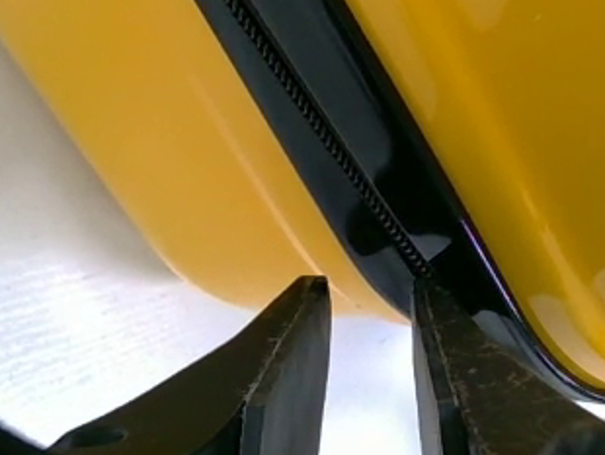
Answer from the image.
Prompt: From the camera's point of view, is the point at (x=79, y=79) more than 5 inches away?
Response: yes

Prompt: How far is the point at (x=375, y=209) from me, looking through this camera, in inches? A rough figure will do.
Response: 5 inches

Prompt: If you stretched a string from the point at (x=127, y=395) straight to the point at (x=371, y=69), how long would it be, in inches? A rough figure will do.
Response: 6 inches

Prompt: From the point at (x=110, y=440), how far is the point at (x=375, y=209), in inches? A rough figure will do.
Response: 3 inches

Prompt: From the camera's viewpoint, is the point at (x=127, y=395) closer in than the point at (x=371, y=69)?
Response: no

